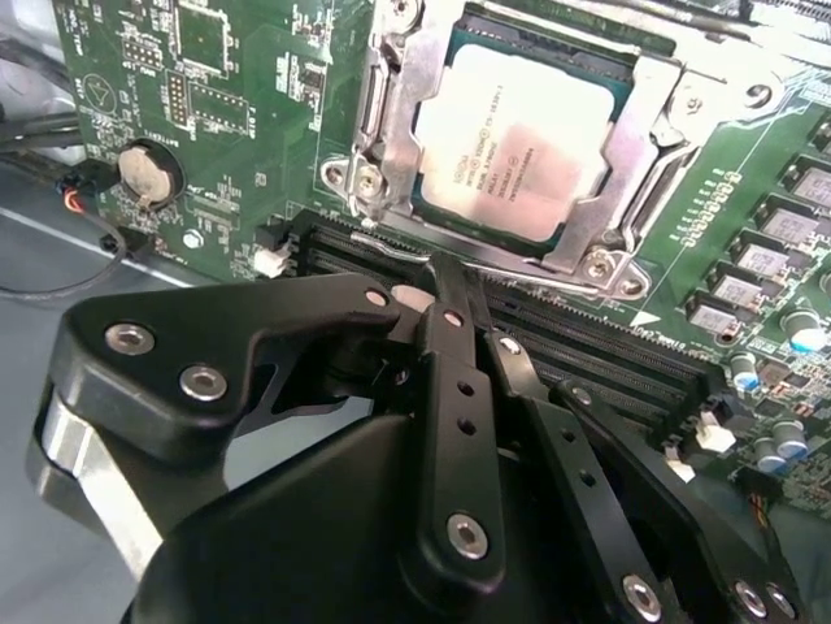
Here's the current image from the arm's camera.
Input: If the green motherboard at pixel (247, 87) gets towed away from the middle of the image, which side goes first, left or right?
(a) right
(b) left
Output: (b)
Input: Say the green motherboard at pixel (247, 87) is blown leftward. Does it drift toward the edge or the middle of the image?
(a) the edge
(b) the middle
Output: (a)
